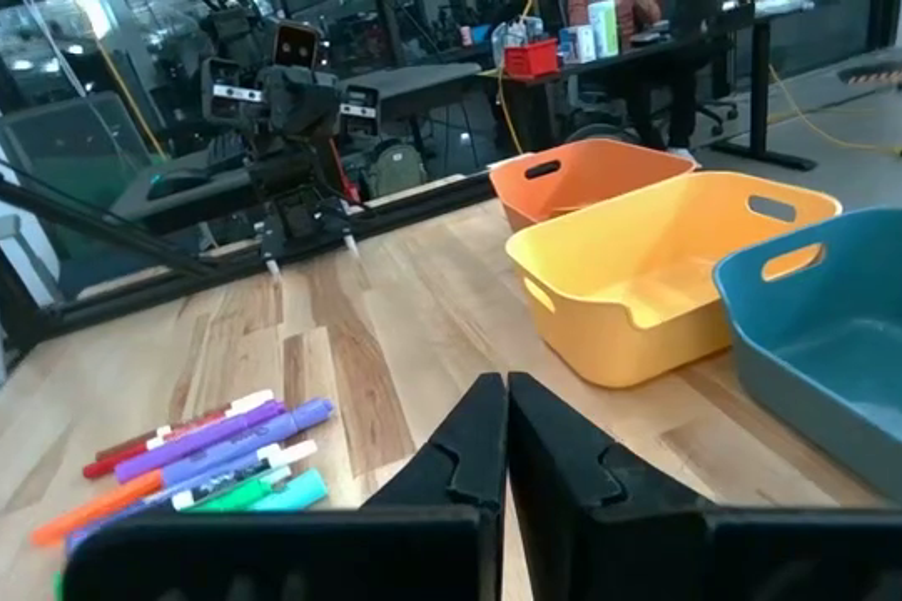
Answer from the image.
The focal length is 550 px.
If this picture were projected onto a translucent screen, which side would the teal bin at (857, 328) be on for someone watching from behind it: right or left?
left

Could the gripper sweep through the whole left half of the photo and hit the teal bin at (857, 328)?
no

